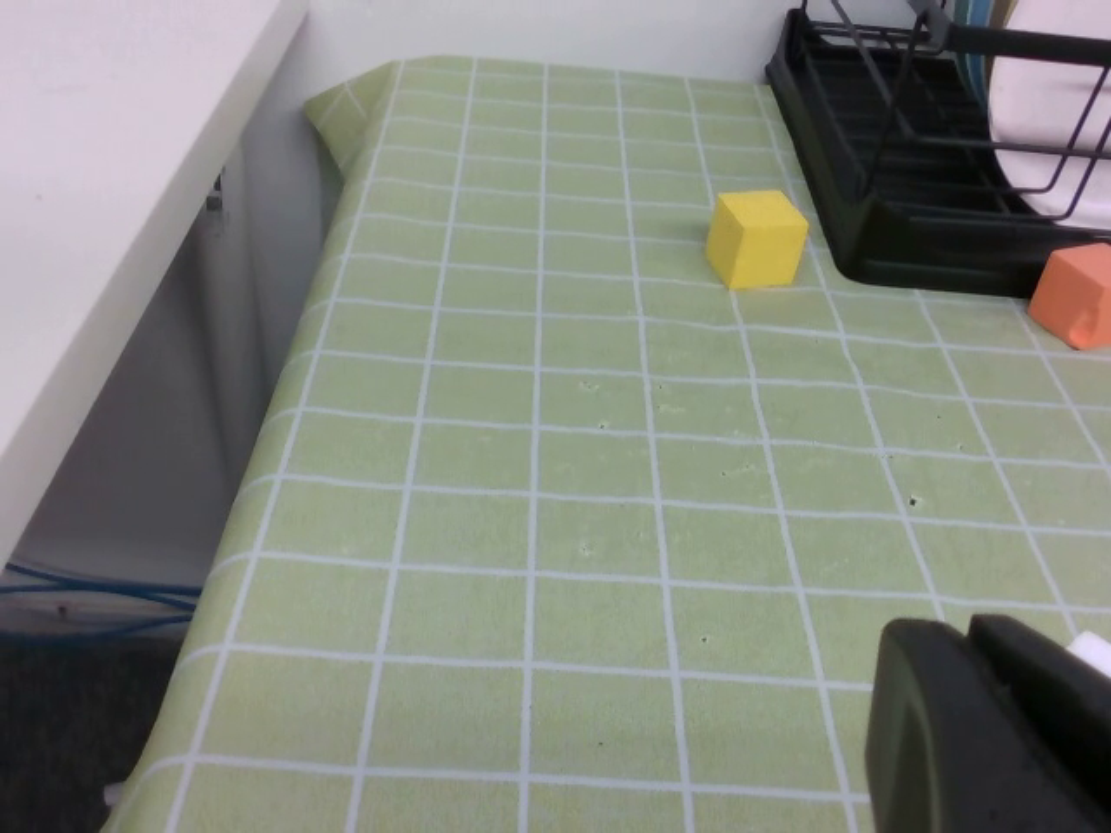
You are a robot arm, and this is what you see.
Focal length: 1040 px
With the gripper opened to 30 mm, will the yellow cube fit between the fingers?
[A] No
[B] Yes
A
distance the rack at pixel 920,209 and the yellow cube at pixel 757,233
[A] 88 mm
[B] 43 mm
A
